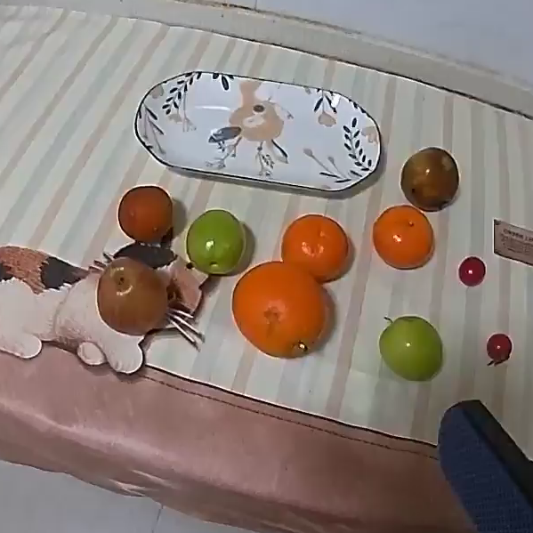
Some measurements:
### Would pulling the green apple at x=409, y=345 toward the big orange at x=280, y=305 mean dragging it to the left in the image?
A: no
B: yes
B

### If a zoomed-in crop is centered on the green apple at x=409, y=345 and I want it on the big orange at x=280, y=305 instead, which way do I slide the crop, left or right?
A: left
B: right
A

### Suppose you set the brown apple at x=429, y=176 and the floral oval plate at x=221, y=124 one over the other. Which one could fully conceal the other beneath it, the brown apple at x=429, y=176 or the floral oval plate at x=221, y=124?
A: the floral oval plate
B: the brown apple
A

